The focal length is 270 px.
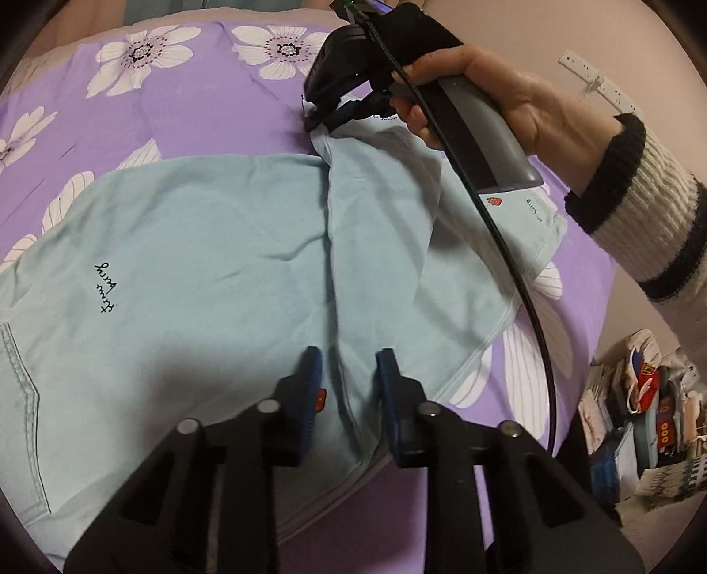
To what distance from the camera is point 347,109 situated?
17.4cm

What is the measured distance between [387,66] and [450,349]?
0.181 m

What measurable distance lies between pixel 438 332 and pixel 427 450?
3.23 inches

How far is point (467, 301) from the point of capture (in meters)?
0.153

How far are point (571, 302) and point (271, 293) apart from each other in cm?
28.5

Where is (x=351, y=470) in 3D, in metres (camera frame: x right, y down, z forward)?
(-0.001, 0.074, 0.093)

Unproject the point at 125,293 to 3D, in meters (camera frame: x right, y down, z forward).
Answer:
(-0.112, 0.002, 0.096)

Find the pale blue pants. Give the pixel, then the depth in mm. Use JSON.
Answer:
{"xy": [199, 274], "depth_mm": 116}

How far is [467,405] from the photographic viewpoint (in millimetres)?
125

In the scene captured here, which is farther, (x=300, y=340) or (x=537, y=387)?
(x=537, y=387)

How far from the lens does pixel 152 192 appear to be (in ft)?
0.382

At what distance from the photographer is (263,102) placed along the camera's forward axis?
0.788 feet

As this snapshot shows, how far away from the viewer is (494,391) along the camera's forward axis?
13.5 centimetres

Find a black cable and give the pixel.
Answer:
(508, 247)

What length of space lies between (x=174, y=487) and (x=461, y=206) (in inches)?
9.26

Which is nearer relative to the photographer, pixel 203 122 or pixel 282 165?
pixel 282 165

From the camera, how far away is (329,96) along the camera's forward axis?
0.170 meters

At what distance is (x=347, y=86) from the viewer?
0.522 ft

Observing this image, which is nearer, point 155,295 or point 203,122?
point 155,295
